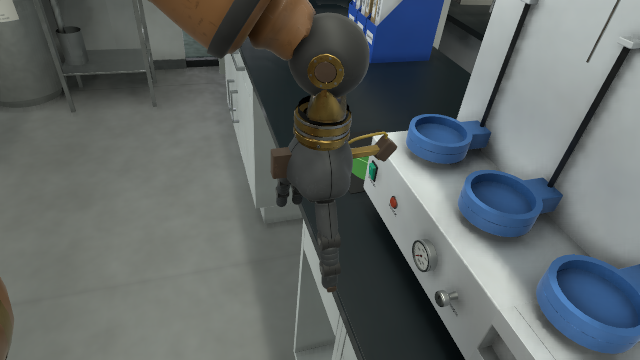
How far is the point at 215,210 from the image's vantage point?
2022 millimetres

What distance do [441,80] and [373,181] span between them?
2.568 feet

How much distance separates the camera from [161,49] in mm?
3133

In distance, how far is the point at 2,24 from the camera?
2289mm

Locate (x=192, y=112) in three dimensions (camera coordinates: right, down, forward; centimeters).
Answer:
(-86.3, -45.7, 274.4)

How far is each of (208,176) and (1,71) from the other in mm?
1444

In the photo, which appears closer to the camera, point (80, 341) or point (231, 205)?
point (80, 341)

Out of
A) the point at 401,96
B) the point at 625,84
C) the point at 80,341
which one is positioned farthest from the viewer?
the point at 80,341

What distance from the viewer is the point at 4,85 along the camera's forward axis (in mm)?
2469

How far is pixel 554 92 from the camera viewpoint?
57.5 centimetres

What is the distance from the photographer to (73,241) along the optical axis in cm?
179.7

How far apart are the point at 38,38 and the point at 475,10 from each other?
2.560 metres

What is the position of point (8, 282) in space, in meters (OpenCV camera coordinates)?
(-1.238, 0.407, 1.610)

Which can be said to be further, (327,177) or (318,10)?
(318,10)

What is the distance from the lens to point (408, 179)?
65.6cm

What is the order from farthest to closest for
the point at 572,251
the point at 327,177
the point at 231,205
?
the point at 231,205 > the point at 572,251 > the point at 327,177

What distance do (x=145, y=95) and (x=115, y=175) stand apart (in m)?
0.921

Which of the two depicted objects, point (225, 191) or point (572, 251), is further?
point (225, 191)

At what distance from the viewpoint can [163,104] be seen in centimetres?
279.7

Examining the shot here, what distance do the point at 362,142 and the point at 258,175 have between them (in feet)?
2.737

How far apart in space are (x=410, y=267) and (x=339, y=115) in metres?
0.438

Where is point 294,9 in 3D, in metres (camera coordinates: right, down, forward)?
(-0.021, -0.141, 0.336)

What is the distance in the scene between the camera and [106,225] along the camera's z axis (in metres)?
1.887
